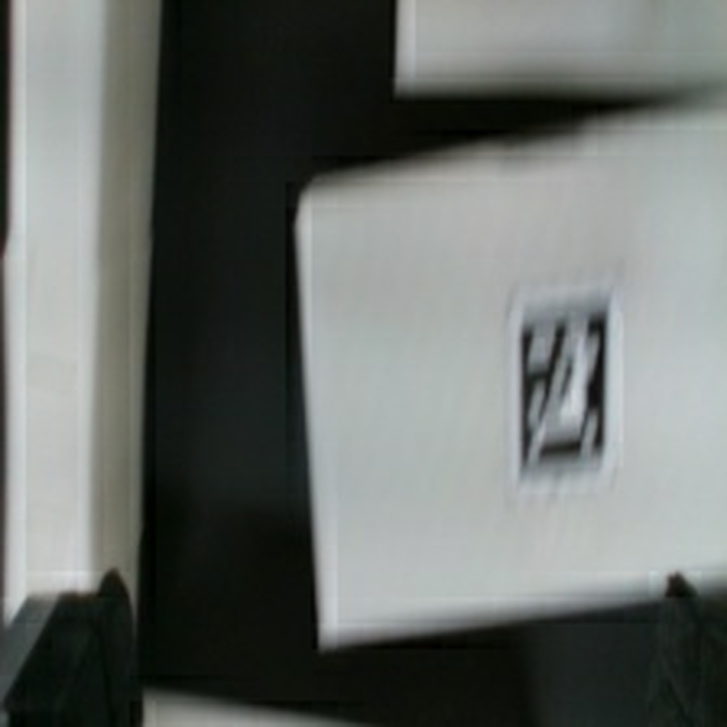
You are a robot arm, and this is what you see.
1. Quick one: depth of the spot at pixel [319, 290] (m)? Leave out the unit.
0.119
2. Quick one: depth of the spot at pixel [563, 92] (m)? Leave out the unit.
0.136
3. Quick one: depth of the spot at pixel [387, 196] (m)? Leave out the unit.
0.116
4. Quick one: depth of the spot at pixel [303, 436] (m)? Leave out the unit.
0.154
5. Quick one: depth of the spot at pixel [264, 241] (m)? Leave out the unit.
0.146
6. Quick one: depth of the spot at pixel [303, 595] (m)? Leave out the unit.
0.163
